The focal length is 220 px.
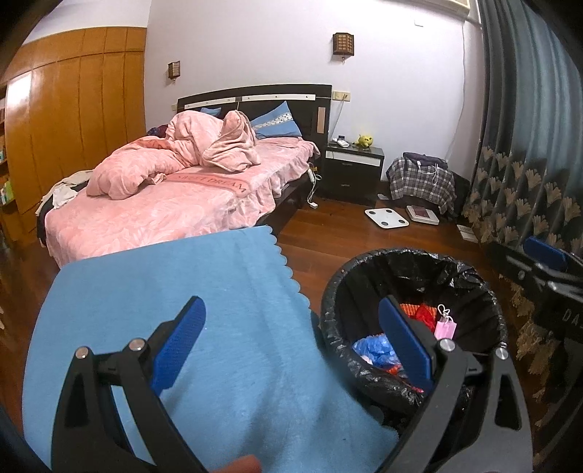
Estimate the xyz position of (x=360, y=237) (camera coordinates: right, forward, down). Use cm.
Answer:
(46.7, 148.3, -1.4)

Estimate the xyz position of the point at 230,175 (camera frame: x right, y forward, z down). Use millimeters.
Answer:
(-313, 1072, -322)

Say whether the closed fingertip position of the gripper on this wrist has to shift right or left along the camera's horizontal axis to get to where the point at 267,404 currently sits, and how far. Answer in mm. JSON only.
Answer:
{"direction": "left", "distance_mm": 28}

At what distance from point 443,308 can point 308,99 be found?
2.105 metres

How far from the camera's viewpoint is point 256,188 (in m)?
1.086

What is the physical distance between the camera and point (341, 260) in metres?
1.267

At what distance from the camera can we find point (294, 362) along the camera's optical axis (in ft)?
0.845

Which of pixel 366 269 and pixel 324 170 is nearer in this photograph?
pixel 366 269

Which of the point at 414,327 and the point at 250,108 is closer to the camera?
the point at 414,327

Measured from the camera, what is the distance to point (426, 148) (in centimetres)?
172.8

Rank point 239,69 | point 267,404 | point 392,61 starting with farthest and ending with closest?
point 239,69 → point 392,61 → point 267,404

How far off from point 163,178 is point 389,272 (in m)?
1.144

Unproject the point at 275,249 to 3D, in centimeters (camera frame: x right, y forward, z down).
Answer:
(-3.6, 47.9, 2.1)

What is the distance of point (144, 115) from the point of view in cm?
259.5

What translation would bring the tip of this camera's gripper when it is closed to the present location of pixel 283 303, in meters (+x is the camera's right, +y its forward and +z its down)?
(-0.014, 0.215, 0.068)

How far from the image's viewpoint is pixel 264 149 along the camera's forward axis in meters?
1.574

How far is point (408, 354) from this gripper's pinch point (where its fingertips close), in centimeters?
7.5

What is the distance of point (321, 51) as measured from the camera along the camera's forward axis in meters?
1.580

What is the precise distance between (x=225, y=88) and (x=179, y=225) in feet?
7.317

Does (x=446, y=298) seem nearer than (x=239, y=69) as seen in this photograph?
Yes

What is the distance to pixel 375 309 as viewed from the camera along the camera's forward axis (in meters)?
0.414

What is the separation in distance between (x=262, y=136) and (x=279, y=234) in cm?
95.6

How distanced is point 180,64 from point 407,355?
3.430 metres

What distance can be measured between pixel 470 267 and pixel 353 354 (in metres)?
0.319

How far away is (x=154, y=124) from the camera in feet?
8.638

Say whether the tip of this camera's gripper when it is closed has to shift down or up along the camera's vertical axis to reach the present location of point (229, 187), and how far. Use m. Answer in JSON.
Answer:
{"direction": "up", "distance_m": 0.260}

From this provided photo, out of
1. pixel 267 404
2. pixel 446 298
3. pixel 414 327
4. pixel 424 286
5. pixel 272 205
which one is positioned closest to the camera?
pixel 414 327
